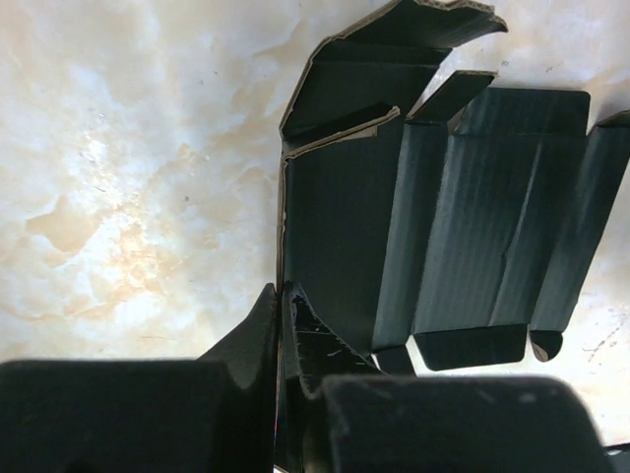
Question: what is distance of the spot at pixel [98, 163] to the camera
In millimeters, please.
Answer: 208 millimeters.

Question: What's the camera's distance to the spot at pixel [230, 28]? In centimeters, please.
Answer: 19.0 centimeters.

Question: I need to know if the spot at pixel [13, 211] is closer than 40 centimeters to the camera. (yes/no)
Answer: Yes.

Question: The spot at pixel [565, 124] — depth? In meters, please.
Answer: 0.219 meters.

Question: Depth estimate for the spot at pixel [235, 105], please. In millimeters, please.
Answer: 204 millimeters.

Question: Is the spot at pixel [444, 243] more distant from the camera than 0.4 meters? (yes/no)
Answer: No.

